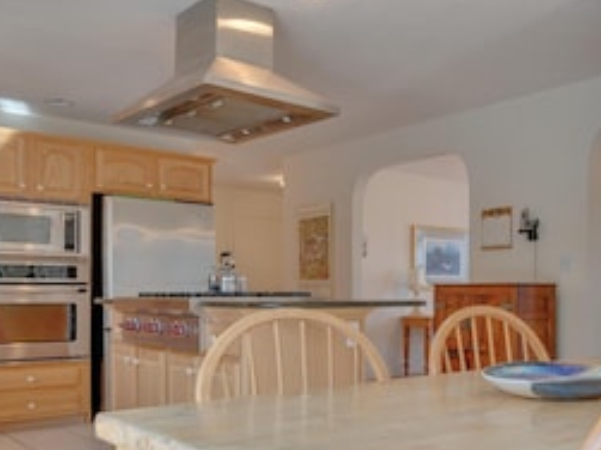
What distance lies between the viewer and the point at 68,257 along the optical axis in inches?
220

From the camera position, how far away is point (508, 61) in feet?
13.7

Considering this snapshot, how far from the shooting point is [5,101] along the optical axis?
5716 mm

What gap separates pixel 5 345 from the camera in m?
5.30

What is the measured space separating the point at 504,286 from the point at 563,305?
0.46 meters

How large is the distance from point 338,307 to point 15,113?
376cm

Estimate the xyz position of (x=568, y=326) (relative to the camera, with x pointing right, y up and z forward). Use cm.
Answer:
(183, -69, 449)

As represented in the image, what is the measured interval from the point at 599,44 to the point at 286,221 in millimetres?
4285

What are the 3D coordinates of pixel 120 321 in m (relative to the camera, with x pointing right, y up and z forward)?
(-1.05, -0.63, 4.76)

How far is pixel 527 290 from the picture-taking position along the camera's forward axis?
4.47 m

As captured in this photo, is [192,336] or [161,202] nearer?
[192,336]

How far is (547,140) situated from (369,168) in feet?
6.66

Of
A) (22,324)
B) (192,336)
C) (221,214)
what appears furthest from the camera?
(221,214)

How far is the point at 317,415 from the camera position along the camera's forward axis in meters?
1.22

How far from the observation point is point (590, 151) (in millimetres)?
4430

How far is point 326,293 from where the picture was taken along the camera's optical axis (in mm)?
6879

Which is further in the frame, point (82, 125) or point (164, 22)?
point (82, 125)

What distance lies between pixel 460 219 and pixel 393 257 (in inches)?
49.5

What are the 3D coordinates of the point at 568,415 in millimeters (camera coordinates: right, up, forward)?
(460, -329, 1116)

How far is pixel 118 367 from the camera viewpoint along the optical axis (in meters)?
4.69

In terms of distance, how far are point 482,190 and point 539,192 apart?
1.92ft

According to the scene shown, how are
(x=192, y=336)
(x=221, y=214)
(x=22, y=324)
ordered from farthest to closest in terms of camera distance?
(x=221, y=214), (x=22, y=324), (x=192, y=336)
